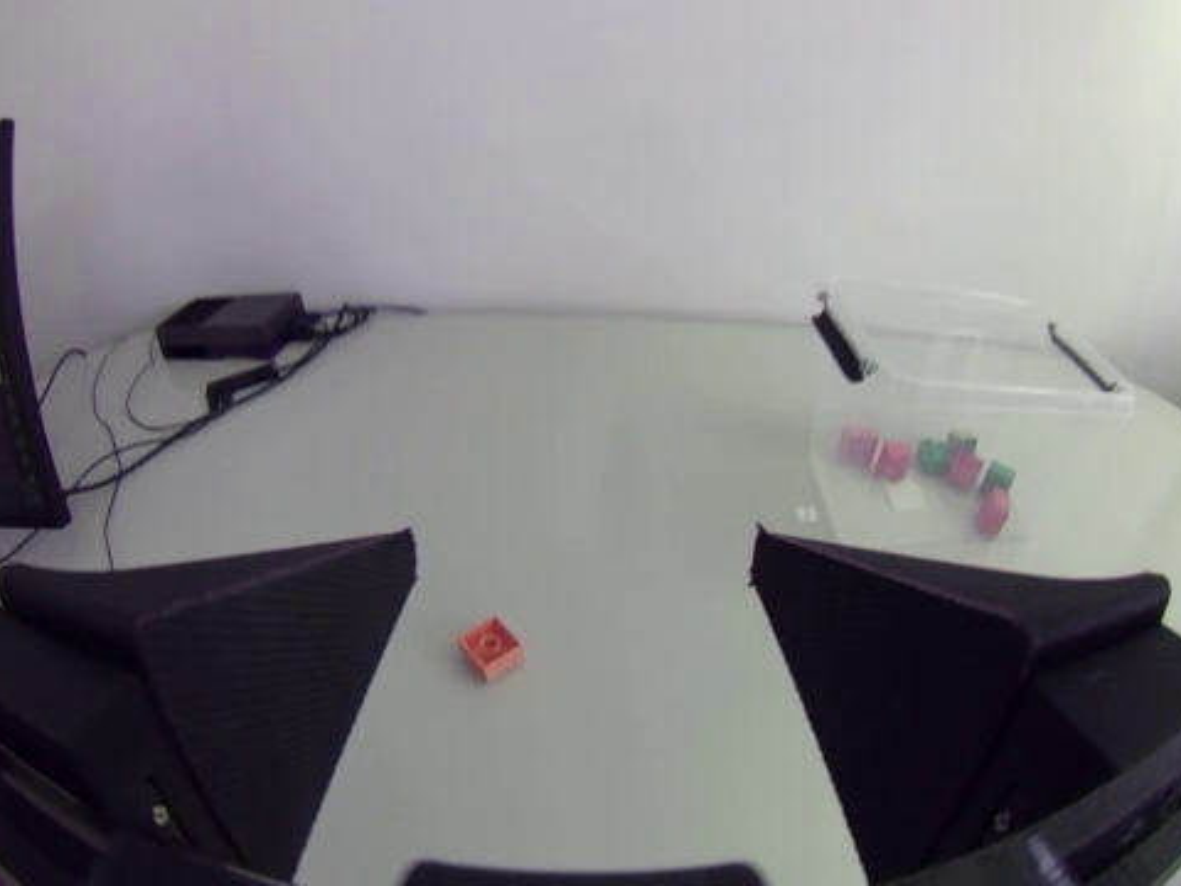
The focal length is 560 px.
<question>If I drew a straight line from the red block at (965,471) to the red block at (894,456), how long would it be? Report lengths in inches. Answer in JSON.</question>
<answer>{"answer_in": 2.8}</answer>
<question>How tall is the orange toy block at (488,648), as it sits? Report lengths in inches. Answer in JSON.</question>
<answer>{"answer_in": 1.0}</answer>
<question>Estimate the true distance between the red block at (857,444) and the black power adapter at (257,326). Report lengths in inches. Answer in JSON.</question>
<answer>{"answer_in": 29.2}</answer>
